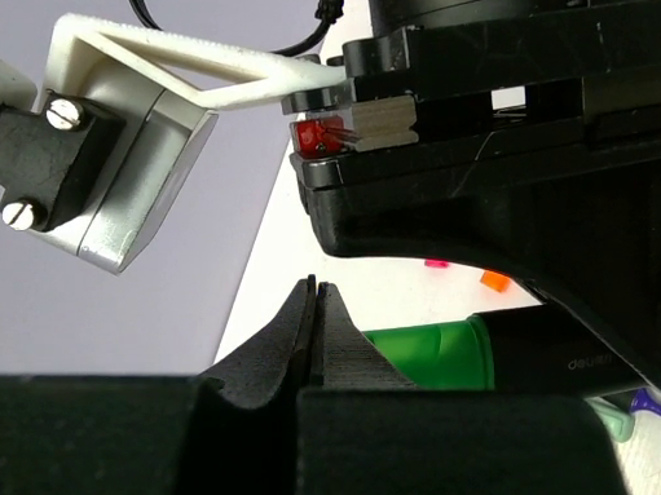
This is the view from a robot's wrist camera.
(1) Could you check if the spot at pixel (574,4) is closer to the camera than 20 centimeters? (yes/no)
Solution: Yes.
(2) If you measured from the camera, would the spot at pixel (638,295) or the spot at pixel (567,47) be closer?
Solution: The spot at pixel (567,47).
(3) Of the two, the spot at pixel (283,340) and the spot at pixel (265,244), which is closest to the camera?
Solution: The spot at pixel (283,340).
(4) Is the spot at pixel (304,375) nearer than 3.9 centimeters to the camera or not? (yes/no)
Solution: No.
